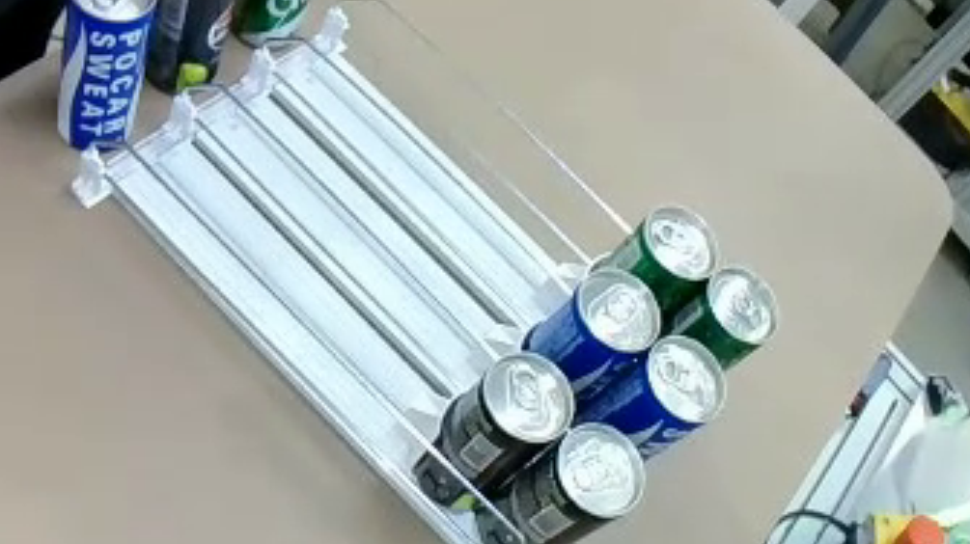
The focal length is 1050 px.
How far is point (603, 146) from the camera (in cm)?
82.0
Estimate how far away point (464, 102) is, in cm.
79.0
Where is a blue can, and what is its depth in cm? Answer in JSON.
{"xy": [600, 331], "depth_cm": 55.7}
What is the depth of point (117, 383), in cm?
60.7
